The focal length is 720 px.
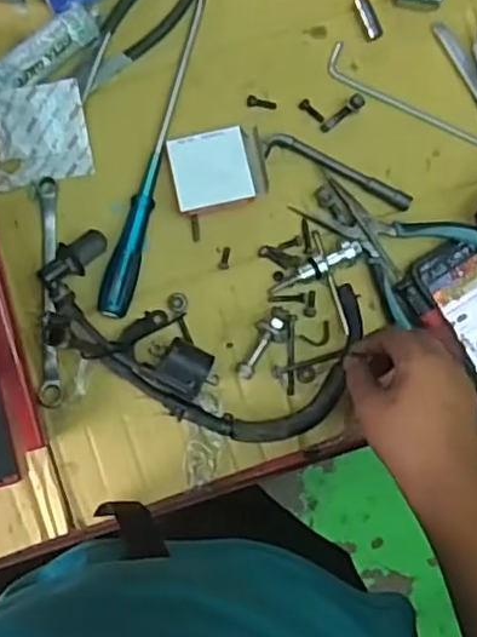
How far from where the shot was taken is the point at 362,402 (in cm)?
54.6

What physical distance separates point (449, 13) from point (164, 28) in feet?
0.860

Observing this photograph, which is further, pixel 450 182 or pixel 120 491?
pixel 450 182

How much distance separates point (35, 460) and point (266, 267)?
0.261 metres

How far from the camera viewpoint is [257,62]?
639mm

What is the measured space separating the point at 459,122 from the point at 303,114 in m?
0.145

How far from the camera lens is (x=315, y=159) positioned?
640mm

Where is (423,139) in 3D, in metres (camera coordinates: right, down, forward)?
(0.166, -0.162, 0.663)

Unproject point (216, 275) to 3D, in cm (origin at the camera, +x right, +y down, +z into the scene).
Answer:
(-2.0, -3.8, 63.0)

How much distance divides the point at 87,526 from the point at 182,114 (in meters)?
0.363

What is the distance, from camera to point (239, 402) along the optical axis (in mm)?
626

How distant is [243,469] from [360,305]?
179 millimetres

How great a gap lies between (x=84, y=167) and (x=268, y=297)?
19.5cm

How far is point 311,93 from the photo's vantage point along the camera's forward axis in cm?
64.4

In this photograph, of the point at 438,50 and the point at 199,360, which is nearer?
the point at 199,360

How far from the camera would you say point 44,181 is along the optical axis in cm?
60.2

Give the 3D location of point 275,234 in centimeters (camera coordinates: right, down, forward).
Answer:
(3.2, -7.4, 63.7)

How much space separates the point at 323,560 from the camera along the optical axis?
1.375 m

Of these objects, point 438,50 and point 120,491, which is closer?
point 120,491

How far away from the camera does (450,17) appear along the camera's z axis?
67.0cm

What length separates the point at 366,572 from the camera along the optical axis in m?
1.337
